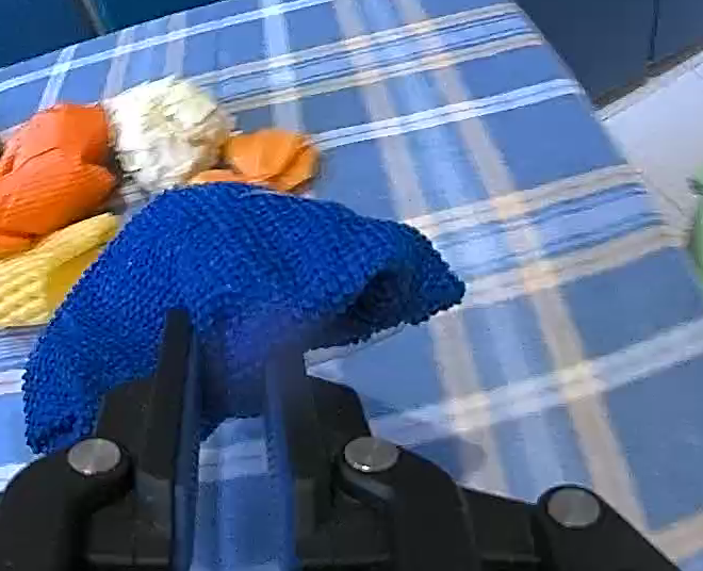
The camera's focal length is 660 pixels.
- How far does the camera sit from pixel (216, 58)?
Options: 89 mm | 778 mm | 184 mm | 378 mm
- 378 mm
- What's the z-distance of pixel (31, 516) from the camera?
Options: 125 mm | 449 mm | 66 mm | 237 mm
- 66 mm
- Could you tell me how far apart pixel (508, 333) and pixel (614, 103) really are?
Options: 473 mm | 223 mm | 1002 mm | 2124 mm
- 1002 mm
- does pixel (42, 206) sit closer to the lens than pixel (614, 103) does
Options: No | Yes
- Yes
- If you measured from the camera, would pixel (388, 410) or pixel (356, 281) be closer?
Options: pixel (388, 410) | pixel (356, 281)
- pixel (356, 281)
- What's the depth of pixel (508, 333) in this frame?
Options: 235 mm | 492 mm
- 235 mm
